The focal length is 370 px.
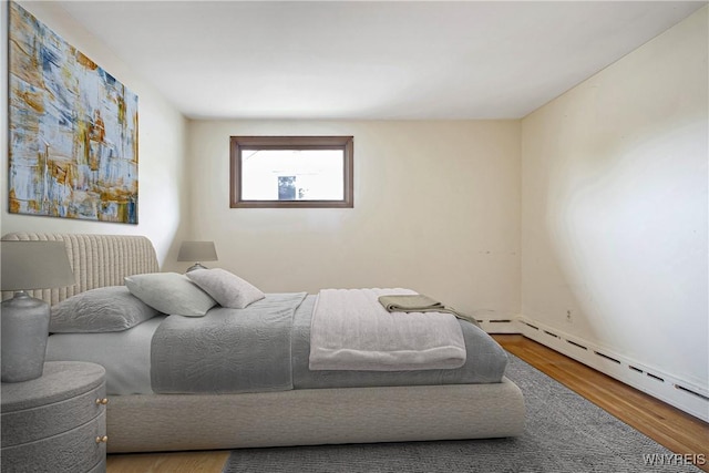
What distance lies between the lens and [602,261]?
10.3ft

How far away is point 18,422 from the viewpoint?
4.18 feet

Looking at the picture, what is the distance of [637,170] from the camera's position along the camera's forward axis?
9.04 feet

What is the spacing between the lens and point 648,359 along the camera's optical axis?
2.65m

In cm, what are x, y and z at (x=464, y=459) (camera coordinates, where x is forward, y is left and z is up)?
(181, -54, -109)

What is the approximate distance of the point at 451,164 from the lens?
14.6 feet

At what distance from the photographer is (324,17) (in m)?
2.34

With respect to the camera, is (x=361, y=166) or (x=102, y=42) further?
(x=361, y=166)

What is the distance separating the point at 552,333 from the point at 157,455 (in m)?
3.60

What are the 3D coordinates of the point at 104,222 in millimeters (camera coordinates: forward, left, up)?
(2676, 1818, 105)

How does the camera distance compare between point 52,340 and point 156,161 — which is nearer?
point 52,340

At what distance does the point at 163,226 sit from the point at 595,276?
4.07 meters

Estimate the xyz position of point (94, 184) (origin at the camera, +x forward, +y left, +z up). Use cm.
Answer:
(254, 180, 36)

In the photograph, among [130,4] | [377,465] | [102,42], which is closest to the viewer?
[377,465]

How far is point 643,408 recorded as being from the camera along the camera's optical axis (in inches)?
94.9

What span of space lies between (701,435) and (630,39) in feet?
8.53

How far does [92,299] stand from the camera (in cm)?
195

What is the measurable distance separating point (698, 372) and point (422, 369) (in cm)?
183

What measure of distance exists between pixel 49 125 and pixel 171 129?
181cm

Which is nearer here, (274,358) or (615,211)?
(274,358)

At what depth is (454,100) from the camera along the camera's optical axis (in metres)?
3.78

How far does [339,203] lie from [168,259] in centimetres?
196

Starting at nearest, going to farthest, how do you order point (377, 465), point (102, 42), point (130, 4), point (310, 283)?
point (377, 465), point (130, 4), point (102, 42), point (310, 283)
